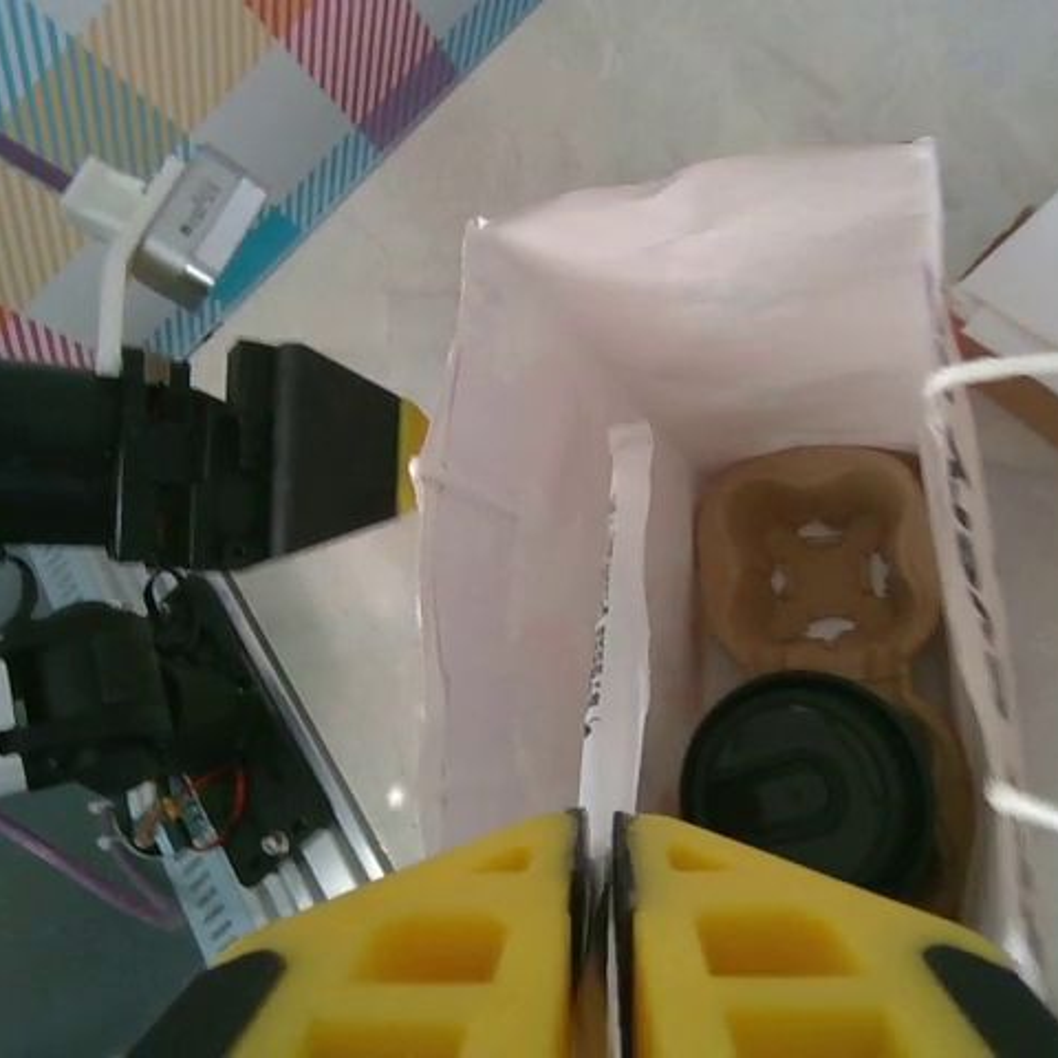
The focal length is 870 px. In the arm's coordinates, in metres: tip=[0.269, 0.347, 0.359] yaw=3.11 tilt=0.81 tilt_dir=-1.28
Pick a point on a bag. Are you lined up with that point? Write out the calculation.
Bag: at (532, 439)
Where the gripper would land if it went straight down: (799, 814)
Gap right in the picture ~ -0.060 m
Gap up in the picture ~ 0.107 m
Picture right, in the arm's axes = (cos(yaw), sin(yaw)) = (cos(3.11), sin(3.11)) = (-1.000, 0.032)
Picture up, in the arm's axes = (-sin(yaw), cos(yaw)) = (-0.032, -1.000)
Move = gap right * picture right + gap up * picture up = -0.060 * (-1.000, 0.032) + 0.107 * (-0.032, -1.000) = (0.057, -0.109) m
Target = tip + move = (0.269, 0.347) + (0.057, -0.109) = (0.326, 0.238) m
Length of the move = sqrt(0.057**2 + (-0.109)**2) = 0.123 m
Lined up (within 0.02 m)? 0.123 >= 0.02, so no
